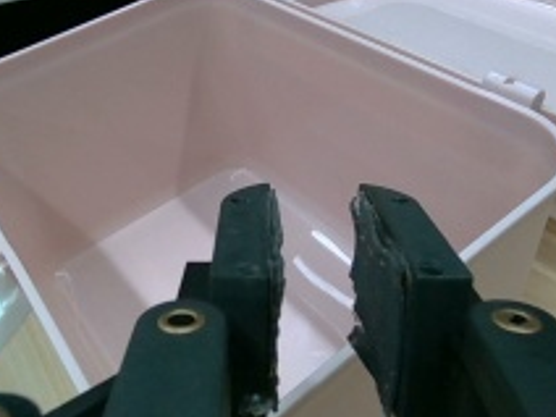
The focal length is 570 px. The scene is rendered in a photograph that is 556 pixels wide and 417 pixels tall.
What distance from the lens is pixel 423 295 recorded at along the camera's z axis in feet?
0.236

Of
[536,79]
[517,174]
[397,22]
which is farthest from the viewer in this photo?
[397,22]

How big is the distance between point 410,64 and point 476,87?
0.093 feet

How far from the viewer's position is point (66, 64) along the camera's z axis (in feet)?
0.875

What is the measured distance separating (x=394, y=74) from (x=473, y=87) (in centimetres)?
3.5

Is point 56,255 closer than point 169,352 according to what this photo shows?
No

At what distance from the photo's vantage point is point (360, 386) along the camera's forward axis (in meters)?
0.135

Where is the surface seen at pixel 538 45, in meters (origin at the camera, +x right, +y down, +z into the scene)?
(0.132, -0.083, 0.290)

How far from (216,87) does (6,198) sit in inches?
4.99

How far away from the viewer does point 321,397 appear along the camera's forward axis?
12.7 cm

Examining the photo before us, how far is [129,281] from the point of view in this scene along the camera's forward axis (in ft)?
1.025

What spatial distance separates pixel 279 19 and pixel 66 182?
0.460 feet

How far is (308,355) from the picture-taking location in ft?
0.882

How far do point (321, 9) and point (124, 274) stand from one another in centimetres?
18.8

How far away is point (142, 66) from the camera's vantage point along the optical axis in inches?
11.57

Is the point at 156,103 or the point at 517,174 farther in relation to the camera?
the point at 156,103

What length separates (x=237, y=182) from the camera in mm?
360

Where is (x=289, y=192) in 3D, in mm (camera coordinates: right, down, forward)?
(7, -9, 339)

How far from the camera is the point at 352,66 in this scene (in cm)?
24.0

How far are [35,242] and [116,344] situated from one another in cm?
7.2

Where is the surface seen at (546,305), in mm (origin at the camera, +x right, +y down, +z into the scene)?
(130, 47, 279)

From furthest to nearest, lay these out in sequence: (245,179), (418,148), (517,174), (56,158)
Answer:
(245,179), (56,158), (418,148), (517,174)

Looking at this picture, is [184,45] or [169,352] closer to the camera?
[169,352]
